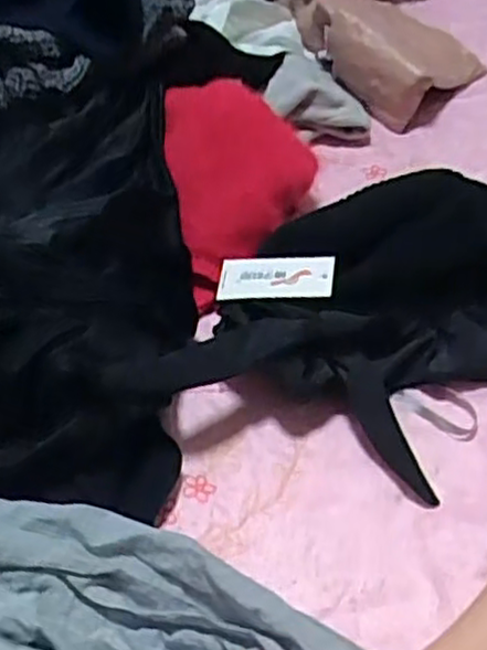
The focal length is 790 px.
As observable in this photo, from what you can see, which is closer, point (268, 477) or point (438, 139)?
point (268, 477)

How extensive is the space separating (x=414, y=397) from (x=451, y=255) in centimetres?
13.9

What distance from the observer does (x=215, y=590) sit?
1.693 ft

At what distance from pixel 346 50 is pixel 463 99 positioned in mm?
154

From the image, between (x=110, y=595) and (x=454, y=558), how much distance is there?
0.790 feet

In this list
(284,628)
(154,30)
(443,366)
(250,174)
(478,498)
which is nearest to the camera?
(284,628)

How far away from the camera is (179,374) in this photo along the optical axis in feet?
1.960

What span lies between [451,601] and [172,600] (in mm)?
188

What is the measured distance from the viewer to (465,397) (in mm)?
677

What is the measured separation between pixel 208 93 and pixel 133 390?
13.58 inches

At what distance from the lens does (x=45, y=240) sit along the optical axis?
61.6cm

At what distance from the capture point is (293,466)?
627 mm

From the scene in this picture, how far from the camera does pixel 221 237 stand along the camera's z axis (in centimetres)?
74.3

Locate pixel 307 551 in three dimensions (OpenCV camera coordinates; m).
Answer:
(0.046, 0.164, 0.570)

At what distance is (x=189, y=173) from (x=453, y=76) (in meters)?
0.416

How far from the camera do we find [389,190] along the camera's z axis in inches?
28.07

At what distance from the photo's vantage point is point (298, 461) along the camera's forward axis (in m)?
0.630

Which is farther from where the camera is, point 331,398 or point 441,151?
point 441,151

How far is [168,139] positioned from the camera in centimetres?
79.1

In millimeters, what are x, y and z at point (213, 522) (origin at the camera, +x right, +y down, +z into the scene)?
(-23, 150, 590)

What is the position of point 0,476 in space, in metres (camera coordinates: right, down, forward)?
(-0.178, 0.111, 0.558)

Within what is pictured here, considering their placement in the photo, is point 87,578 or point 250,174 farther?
point 250,174

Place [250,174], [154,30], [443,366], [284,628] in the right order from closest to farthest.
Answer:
[284,628]
[443,366]
[250,174]
[154,30]
